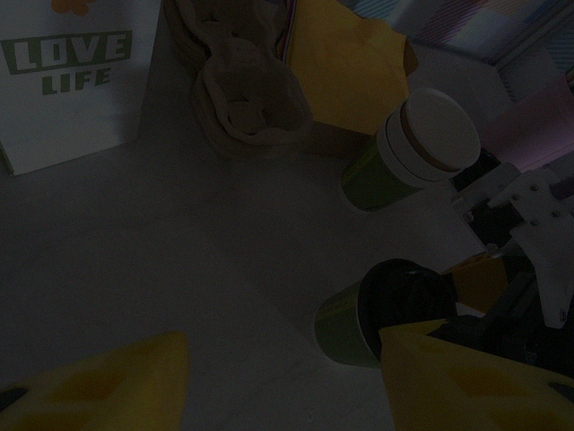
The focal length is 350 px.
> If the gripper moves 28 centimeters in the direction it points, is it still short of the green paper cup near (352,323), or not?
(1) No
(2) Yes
1
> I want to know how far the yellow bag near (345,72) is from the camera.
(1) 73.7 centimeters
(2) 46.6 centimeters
2
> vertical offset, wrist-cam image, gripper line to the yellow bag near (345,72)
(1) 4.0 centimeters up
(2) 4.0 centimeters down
1
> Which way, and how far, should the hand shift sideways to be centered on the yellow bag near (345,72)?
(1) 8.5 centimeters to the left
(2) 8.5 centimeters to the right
2
